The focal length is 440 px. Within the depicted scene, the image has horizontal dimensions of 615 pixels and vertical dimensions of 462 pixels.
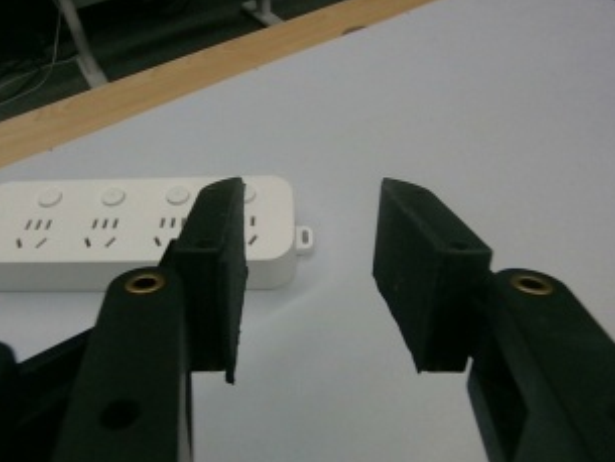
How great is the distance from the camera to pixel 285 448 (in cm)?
21.3

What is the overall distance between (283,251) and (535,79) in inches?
12.46

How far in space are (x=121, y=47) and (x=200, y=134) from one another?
1636mm

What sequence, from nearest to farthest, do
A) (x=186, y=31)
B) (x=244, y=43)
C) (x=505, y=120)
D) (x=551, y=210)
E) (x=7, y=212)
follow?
(x=7, y=212) → (x=551, y=210) → (x=505, y=120) → (x=244, y=43) → (x=186, y=31)

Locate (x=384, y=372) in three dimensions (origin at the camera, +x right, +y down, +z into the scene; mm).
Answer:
(41, 76, 239)

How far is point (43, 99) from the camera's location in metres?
1.48

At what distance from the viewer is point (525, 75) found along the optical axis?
421 millimetres

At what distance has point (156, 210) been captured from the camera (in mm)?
265

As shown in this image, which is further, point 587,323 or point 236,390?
point 236,390

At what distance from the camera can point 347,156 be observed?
13.72 inches

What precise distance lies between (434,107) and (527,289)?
1.115ft

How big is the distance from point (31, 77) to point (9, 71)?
0.370 feet

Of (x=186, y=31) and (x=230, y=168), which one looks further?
(x=186, y=31)

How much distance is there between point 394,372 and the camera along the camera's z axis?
23.8cm

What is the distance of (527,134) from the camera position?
1.202 feet

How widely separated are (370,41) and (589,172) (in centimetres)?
24.3

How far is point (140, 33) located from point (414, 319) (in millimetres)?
2022

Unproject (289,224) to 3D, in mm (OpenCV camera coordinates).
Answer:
(-11, -4, 262)

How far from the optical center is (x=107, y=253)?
244 mm

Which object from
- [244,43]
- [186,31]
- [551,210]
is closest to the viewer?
[551,210]

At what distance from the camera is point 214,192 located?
105mm

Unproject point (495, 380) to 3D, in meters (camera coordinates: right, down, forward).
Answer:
(0.033, 0.026, 0.079)

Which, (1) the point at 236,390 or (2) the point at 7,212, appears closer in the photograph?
(1) the point at 236,390
